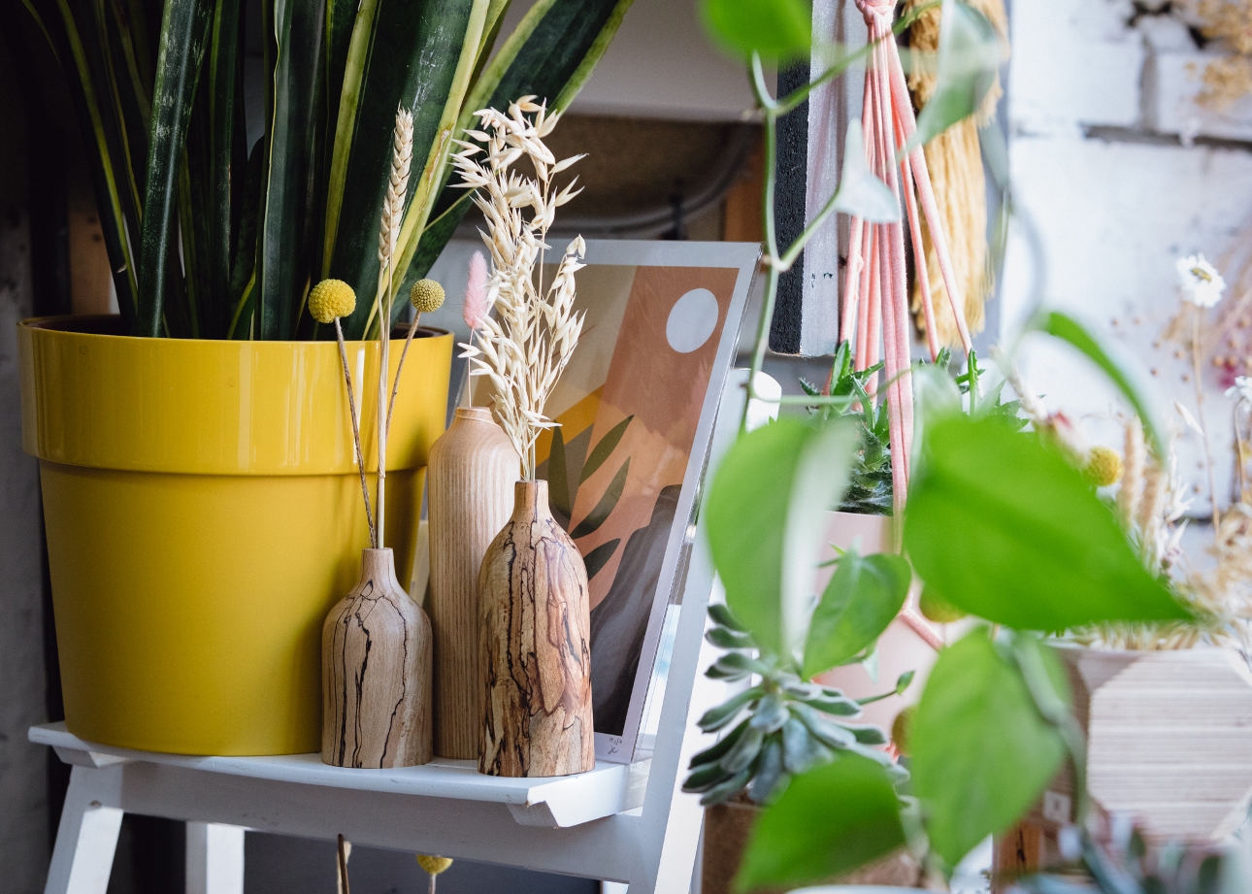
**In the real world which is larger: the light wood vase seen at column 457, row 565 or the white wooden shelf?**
The white wooden shelf

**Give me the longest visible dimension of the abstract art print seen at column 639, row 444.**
About 31.4 cm

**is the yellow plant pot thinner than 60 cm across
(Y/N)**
Y

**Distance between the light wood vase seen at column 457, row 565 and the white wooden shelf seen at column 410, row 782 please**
About 12.1 cm

